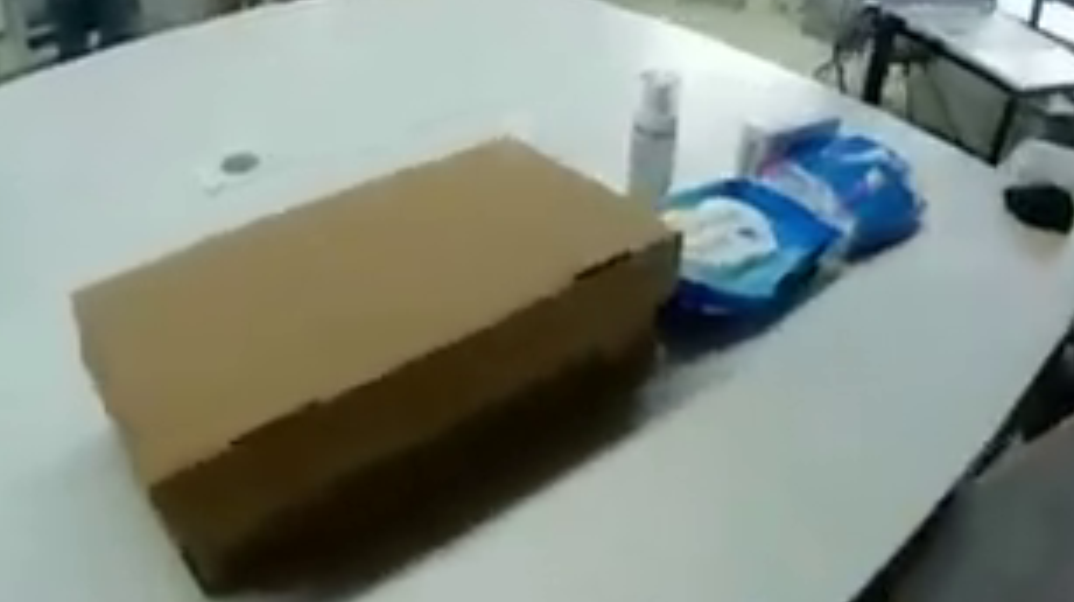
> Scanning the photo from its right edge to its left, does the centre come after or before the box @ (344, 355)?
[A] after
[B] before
B
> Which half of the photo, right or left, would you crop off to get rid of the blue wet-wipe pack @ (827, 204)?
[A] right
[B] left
A
